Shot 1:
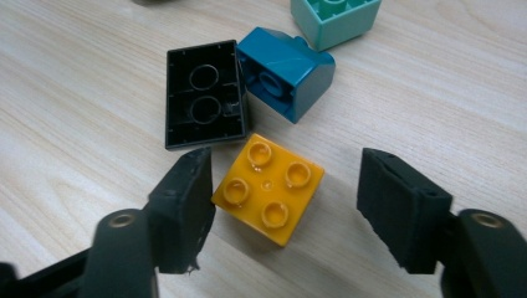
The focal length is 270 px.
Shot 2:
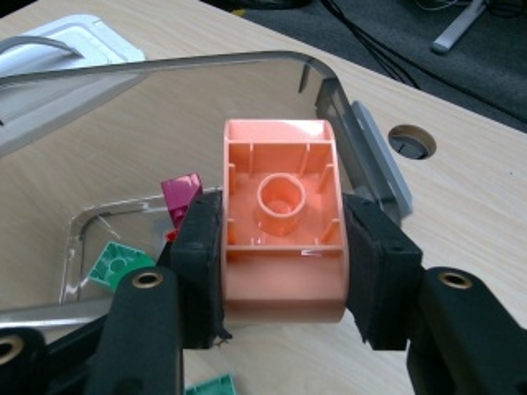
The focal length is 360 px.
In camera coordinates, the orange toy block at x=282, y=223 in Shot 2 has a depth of 97 millimetres.
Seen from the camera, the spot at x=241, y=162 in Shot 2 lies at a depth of 114 millimetres.
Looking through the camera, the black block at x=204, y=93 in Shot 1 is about 116 millimetres away.
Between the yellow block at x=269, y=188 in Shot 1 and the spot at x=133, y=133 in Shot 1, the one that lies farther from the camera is the spot at x=133, y=133 in Shot 1.
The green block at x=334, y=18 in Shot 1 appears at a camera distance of 123 millimetres.
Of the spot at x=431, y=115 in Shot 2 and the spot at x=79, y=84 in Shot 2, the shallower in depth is the spot at x=79, y=84 in Shot 2.
